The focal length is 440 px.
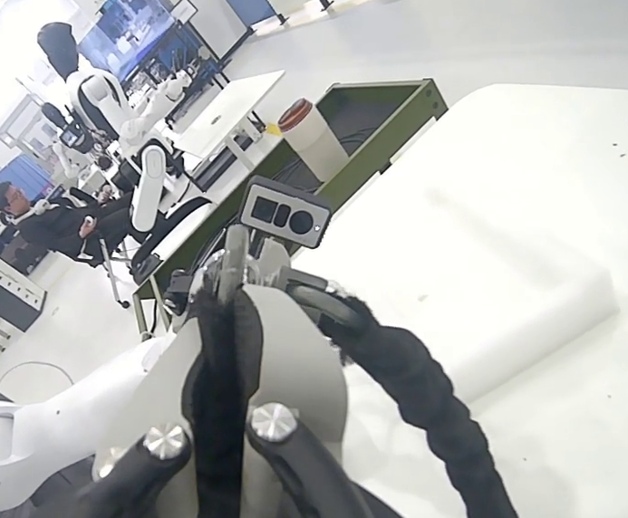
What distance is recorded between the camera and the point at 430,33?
2.91m

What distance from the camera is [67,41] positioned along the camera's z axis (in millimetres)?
2010

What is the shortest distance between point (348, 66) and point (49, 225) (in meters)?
2.34

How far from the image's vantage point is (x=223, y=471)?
0.346 ft

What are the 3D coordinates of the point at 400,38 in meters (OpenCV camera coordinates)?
(0.541, -1.393, 3.135)

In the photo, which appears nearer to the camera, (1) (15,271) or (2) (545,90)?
(2) (545,90)

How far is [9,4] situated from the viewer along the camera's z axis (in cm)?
503.8

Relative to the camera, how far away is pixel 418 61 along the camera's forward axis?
2793 millimetres

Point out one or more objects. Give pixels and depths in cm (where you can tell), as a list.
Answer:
- cylinder (231,266): 12.6 cm
- white foam block (511,303)

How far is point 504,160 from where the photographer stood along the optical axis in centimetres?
57.8

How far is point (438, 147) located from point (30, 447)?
2.147ft

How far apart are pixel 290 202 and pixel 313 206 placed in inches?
0.66

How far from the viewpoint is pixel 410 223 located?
1.910 ft

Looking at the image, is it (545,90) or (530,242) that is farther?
(545,90)

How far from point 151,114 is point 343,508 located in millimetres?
2210

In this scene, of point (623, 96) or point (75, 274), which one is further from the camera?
point (75, 274)

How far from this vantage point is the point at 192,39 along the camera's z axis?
452.9 cm

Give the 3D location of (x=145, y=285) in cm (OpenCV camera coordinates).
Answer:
(-40.4, 6.1, 101.8)
